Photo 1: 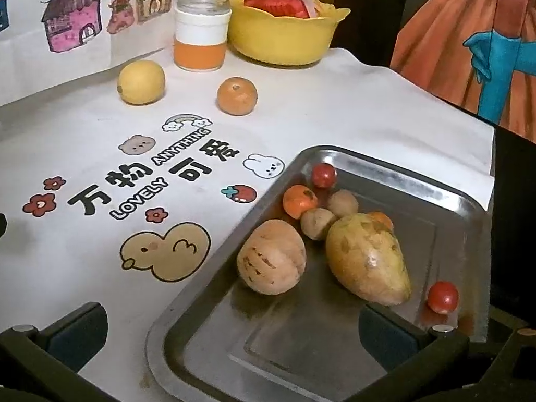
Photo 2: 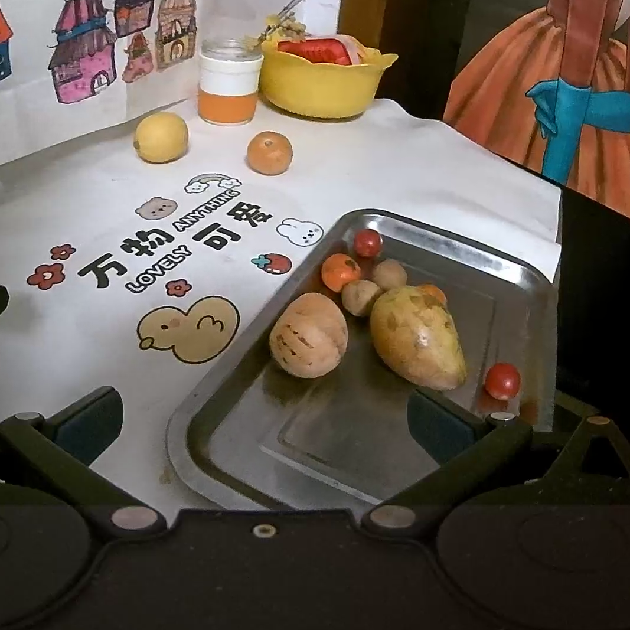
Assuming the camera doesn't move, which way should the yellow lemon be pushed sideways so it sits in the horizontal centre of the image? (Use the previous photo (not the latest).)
right

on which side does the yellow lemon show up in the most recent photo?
left

